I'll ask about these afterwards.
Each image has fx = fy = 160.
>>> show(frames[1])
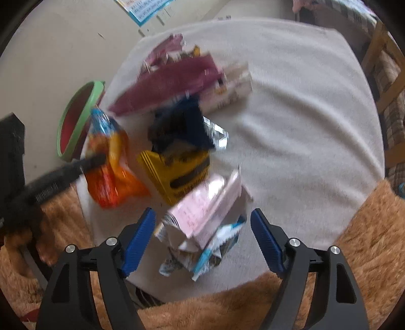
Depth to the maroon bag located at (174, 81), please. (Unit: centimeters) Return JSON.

{"value_cm": 12.9}

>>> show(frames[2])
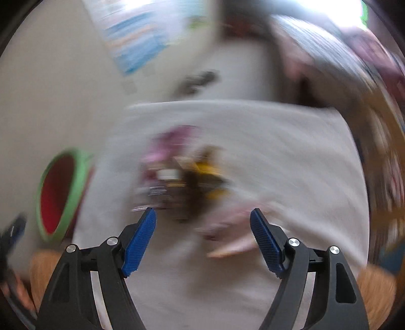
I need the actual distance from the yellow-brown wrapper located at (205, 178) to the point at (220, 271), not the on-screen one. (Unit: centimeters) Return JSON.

{"value_cm": 11.9}

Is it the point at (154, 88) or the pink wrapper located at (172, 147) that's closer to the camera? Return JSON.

{"value": "pink wrapper located at (172, 147)"}

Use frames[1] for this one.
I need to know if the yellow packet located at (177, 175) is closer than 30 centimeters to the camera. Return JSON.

{"value": true}

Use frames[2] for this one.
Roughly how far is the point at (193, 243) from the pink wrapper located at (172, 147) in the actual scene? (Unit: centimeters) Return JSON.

{"value_cm": 12.9}

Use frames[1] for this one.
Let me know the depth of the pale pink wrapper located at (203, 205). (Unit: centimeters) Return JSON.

{"value_cm": 11.1}

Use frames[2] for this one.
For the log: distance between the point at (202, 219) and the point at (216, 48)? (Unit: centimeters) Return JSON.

{"value_cm": 198.2}

